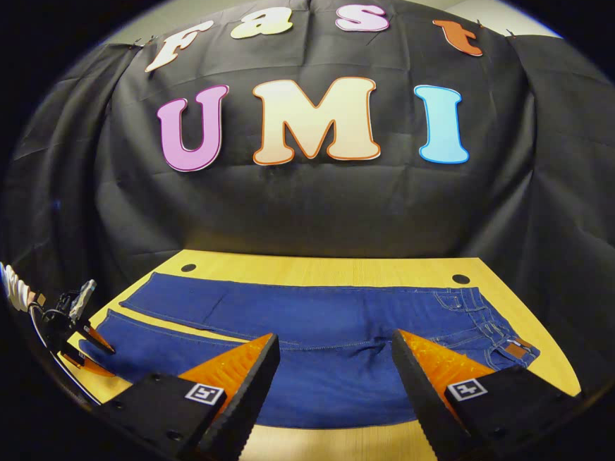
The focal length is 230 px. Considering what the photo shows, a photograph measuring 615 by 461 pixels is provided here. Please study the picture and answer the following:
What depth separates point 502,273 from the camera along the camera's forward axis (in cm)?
66.9

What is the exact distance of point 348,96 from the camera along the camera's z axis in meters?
0.564

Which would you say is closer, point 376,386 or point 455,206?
point 376,386

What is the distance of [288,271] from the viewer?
2.231 ft

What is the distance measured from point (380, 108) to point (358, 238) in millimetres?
480

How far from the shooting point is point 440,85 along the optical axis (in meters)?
0.492

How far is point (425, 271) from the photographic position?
60.6 centimetres

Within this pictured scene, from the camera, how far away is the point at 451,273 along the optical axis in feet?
1.876

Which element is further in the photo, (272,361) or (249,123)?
(249,123)

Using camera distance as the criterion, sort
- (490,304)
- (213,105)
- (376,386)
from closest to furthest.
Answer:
(376,386)
(490,304)
(213,105)

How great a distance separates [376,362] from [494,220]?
0.720 meters

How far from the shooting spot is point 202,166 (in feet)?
2.241

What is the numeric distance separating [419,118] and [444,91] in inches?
6.23

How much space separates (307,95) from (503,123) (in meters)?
0.686

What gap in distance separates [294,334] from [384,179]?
0.543 meters

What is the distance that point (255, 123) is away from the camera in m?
0.634

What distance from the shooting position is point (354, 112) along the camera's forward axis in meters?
0.580

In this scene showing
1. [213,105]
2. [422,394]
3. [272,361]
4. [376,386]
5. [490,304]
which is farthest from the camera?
[213,105]

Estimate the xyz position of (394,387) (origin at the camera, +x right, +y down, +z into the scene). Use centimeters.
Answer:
(12.6, 27.8, 25.3)

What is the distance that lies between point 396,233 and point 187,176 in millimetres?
768

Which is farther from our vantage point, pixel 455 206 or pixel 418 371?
pixel 455 206

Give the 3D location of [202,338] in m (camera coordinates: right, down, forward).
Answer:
(-0.228, 0.250, 0.388)

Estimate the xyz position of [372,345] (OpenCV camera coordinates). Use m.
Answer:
(0.111, 0.236, 0.350)
